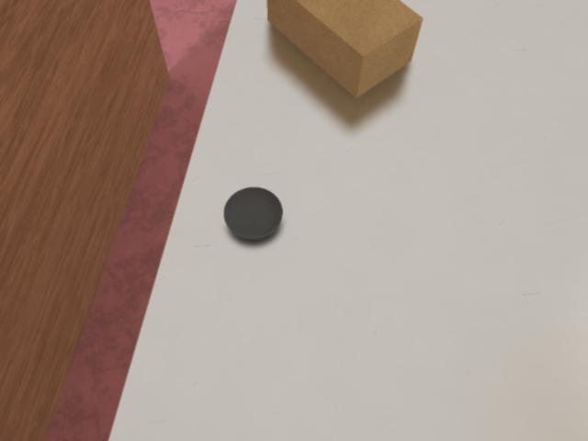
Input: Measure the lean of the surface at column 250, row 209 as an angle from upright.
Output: 90 deg
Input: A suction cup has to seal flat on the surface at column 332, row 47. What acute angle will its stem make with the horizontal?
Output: 0 deg
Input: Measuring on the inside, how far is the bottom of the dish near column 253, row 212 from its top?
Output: 9 millimetres
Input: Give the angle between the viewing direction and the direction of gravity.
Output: 28 deg
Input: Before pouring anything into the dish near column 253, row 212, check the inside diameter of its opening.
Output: 69 millimetres
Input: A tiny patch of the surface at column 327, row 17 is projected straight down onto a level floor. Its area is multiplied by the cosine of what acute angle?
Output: 0 deg
